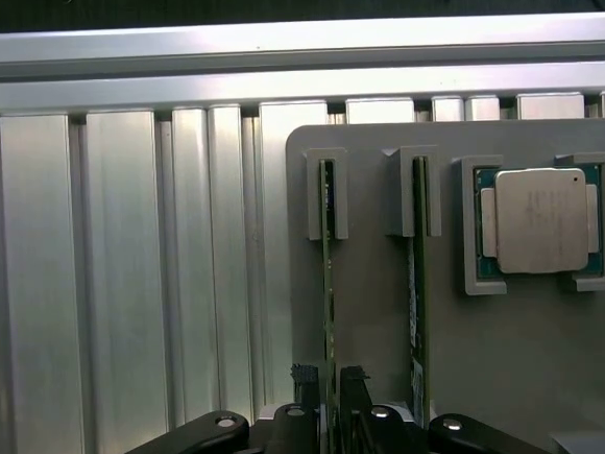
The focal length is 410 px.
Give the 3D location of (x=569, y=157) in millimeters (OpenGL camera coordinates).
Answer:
(115, 30, -173)

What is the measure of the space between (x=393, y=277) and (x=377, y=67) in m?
0.098

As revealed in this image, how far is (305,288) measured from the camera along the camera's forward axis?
18.2cm

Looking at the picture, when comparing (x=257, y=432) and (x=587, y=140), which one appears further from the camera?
(x=587, y=140)

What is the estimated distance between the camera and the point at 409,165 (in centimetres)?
15.8

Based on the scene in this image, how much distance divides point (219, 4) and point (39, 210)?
3.293ft

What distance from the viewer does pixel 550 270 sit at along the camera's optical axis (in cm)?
16.7

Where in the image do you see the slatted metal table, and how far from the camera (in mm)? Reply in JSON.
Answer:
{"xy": [134, 284], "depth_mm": 188}

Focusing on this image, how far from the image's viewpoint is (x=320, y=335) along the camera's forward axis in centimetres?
18.2

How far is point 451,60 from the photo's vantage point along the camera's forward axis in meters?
0.191

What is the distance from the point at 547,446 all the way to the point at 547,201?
0.362 feet

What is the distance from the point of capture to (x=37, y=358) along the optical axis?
18.9cm

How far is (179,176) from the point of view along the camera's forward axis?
189 millimetres

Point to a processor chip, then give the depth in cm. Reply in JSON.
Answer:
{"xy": [540, 222], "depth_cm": 16.6}

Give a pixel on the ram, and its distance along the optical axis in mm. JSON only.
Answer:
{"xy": [329, 284], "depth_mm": 166}

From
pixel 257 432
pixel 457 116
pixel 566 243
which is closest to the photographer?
pixel 257 432

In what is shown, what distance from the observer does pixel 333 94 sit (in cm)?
18.8

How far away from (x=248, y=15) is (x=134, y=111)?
964 mm

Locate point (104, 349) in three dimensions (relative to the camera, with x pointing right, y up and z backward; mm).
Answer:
(-91, -56, -189)

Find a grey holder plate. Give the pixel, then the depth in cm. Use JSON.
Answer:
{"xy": [498, 368], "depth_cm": 18.0}
